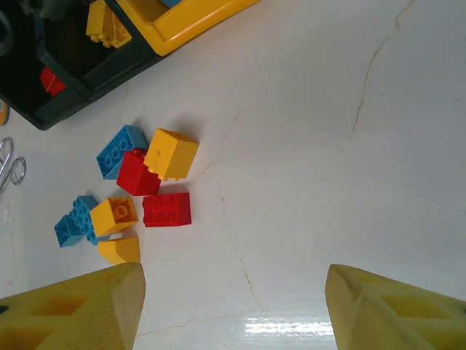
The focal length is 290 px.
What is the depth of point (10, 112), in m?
0.531
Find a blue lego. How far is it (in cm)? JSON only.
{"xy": [129, 138], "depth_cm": 30.6}
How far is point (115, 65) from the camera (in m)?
0.300
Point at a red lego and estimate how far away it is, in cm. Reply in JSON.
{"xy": [165, 211], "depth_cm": 28.0}
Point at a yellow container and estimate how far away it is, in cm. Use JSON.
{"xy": [165, 27], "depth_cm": 25.8}
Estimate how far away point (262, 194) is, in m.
0.246
